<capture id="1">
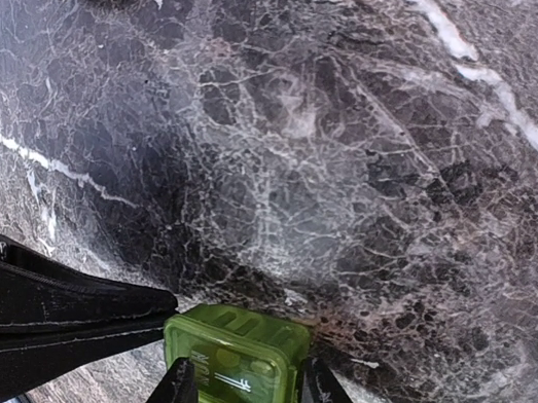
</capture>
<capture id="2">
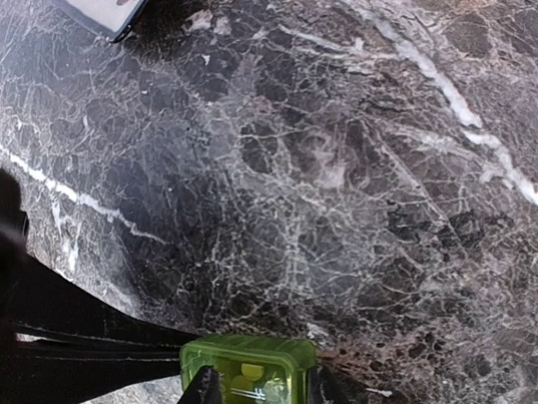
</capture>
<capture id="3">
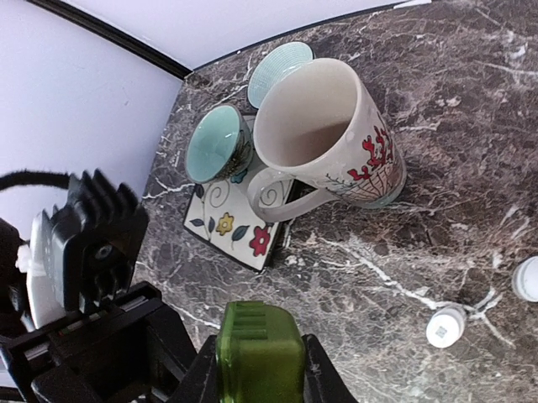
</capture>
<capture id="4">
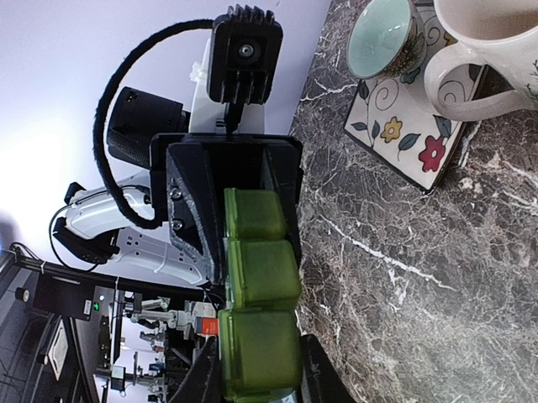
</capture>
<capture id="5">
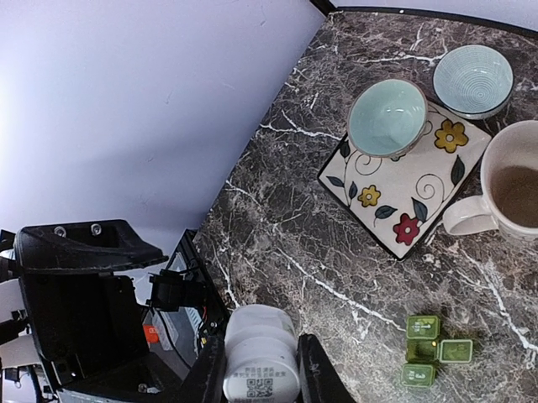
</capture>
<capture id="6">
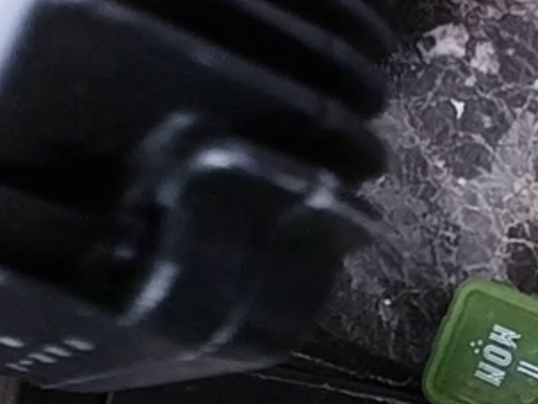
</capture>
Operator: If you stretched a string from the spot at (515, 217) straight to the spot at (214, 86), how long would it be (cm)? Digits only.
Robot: 12.5
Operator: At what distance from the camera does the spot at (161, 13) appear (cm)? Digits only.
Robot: 3.4
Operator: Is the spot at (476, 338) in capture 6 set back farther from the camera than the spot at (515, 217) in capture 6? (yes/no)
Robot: No
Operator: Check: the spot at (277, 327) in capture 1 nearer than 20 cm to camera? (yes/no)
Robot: Yes
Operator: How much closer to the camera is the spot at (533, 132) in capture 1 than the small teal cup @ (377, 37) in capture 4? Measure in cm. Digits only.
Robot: 23.4
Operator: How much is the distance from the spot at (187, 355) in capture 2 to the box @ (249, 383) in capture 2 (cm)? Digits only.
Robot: 2.3
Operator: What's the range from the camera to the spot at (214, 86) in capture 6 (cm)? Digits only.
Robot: 3.4
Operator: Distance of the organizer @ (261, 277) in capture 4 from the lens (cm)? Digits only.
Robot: 9.0
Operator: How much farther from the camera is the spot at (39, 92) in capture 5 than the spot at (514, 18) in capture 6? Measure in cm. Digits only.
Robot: 29.3
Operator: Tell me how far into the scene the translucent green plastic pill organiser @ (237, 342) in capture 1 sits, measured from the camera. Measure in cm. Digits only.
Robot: 8.6
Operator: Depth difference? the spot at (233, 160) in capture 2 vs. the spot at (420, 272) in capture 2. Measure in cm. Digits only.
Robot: 2.9
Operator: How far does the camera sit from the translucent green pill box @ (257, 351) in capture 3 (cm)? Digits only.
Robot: 7.0
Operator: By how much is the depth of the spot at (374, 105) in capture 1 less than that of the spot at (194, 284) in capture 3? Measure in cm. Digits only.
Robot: 36.1
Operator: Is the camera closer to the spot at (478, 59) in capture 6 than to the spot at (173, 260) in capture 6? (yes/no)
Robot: No
